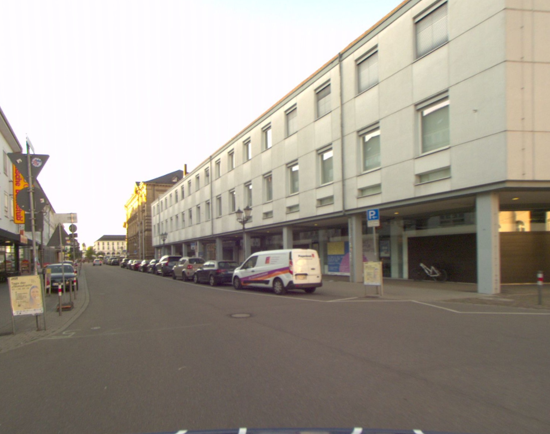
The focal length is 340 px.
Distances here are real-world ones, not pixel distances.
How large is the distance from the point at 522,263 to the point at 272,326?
12.7 meters

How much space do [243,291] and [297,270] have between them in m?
3.87

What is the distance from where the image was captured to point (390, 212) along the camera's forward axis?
1678 centimetres

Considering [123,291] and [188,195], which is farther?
[188,195]

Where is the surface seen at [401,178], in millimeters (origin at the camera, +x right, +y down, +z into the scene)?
(5148, -1500, 15010)

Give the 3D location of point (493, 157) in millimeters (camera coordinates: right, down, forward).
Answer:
(6921, -1808, 11978)

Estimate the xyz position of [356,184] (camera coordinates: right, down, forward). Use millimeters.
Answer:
(3844, -1493, 17199)

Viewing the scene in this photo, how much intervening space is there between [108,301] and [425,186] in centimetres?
1309

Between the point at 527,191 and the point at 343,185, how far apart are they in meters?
7.61

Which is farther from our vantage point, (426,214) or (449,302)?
(426,214)

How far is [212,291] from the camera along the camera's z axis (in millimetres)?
15652

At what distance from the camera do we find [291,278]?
12.7 meters

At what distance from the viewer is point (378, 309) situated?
1000cm

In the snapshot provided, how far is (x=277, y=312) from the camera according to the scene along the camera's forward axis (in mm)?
9200

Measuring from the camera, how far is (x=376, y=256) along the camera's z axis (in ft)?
65.7

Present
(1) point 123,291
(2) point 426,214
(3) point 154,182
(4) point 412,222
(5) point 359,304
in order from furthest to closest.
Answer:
1. (3) point 154,182
2. (4) point 412,222
3. (2) point 426,214
4. (1) point 123,291
5. (5) point 359,304

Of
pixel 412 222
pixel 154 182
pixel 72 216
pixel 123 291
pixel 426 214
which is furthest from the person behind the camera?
pixel 154 182

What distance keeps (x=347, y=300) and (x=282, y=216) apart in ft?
36.5

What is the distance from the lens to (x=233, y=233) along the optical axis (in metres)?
30.6

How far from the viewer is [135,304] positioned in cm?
1149

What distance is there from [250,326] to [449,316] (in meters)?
5.09

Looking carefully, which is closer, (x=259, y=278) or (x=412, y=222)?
(x=259, y=278)

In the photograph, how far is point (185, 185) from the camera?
43.7 m
